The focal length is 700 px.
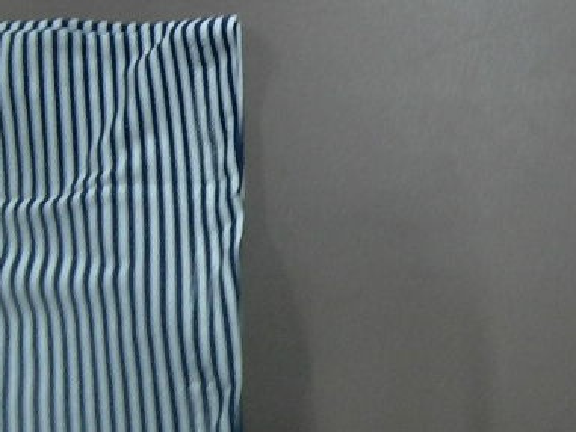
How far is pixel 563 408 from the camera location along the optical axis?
11.40 inches

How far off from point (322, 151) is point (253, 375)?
4.10 inches

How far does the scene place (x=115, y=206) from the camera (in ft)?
1.064

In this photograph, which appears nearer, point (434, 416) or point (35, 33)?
point (434, 416)

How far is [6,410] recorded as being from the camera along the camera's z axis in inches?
12.47

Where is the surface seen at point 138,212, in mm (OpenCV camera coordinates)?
(-67, -2, 322)

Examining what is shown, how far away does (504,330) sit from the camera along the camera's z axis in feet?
0.980

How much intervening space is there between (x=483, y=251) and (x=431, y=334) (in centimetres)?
4.3

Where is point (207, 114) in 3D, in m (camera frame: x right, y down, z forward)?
(-0.037, -0.047, 0.326)

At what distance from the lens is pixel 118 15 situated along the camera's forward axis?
0.352 m

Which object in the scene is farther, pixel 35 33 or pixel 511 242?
pixel 35 33

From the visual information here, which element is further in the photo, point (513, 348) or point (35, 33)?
point (35, 33)

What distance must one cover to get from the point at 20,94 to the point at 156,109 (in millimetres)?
66

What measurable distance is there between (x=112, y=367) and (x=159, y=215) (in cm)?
6.8

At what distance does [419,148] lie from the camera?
31.9cm

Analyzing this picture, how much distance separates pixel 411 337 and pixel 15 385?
0.172 meters

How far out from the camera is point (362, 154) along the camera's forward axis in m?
0.322

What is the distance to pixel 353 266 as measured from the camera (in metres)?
0.313

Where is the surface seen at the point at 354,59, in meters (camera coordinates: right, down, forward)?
(0.032, -0.075, 0.331)

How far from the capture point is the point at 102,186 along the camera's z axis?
327 millimetres
